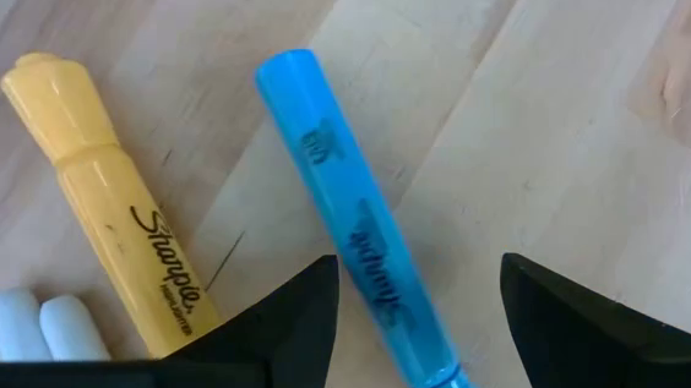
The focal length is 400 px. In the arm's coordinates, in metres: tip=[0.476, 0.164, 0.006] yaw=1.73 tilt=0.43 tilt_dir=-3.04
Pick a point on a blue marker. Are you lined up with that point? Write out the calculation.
Blue marker: pixel (357, 250)
Where the gripper would land: (425, 274)
Gap right in the picture ~ -0.019 m
Gap up in the picture ~ 0.007 m
Picture right, in the arm's axes = (cos(yaw), sin(yaw)) = (cos(1.73), sin(1.73)) = (-0.159, 0.987)
Picture up, in the arm's axes = (-sin(yaw), cos(yaw)) = (-0.987, -0.159)
Move = gap right * picture right + gap up * picture up = -0.019 * (-0.159, 0.987) + 0.007 * (-0.987, -0.159) = (-0.004, -0.020) m
Target = tip + move = (0.476, 0.164) + (-0.004, -0.020) = (0.472, 0.144) m
Length of the move = sqrt((-0.004)**2 + (-0.020)**2) = 0.02040 m
Lined up (within 0.02 m)? 0.02040 >= 0.02, so no
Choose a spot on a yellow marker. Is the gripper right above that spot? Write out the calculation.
Yellow marker: pixel (120, 230)
Where the gripper would land: (425, 274)
Gap right in the picture ~ -0.076 m
Gap up in the picture ~ 0.011 m
Picture right, in the arm's axes = (cos(yaw), sin(yaw)) = (cos(1.73), sin(1.73)) = (-0.159, 0.987)
Picture up, in the arm's axes = (-sin(yaw), cos(yaw)) = (-0.987, -0.159)
Move = gap right * picture right + gap up * picture up = -0.076 * (-0.159, 0.987) + 0.011 * (-0.987, -0.159) = (0.001, -0.077) m
Target = tip + move = (0.476, 0.164) + (0.001, -0.077) = (0.477, 0.087) m
Length of the move = sqrt(0.001**2 + (-0.077)**2) = 0.077 m
Lined up (within 0.02 m)? 0.077 >= 0.02, so no
